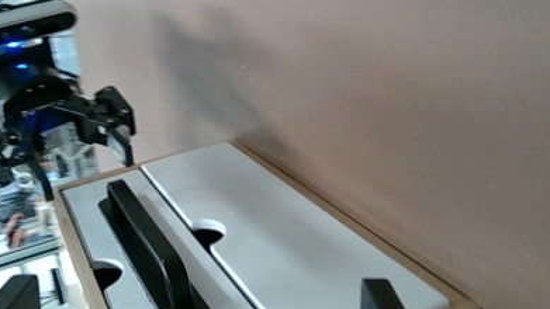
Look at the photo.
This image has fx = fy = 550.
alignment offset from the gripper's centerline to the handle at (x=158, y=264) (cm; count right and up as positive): -4, -7
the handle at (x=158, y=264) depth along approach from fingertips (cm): 17
